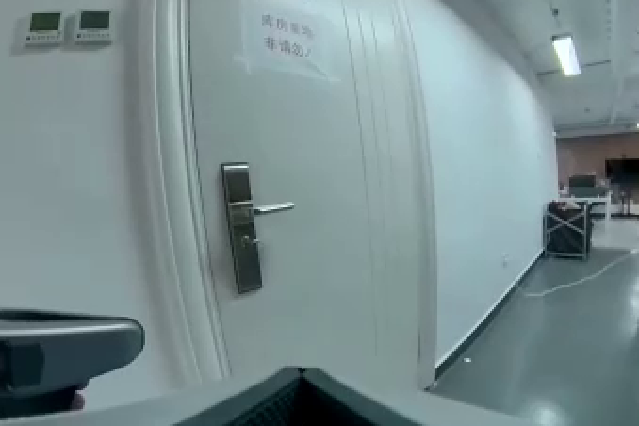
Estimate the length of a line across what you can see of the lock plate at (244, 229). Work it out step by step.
Actual size ≈ 32.5 cm
Edge pixels: (234, 162), (250, 291)
Size in pixels = √((250 - 234)² + (291 - 162)²) = 130 px
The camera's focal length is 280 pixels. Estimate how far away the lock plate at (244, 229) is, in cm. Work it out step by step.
Depth = focal length × actual size / size in pixels = 280 × 32.5 / 130 = 70.0 cm
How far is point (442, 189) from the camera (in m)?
1.25
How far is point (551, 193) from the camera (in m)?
3.00
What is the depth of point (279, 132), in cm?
74.8
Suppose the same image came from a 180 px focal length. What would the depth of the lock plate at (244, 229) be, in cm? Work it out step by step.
Depth = focal length × actual size / size in pixels = 180 × 32.5 / 130 = 45.0 cm
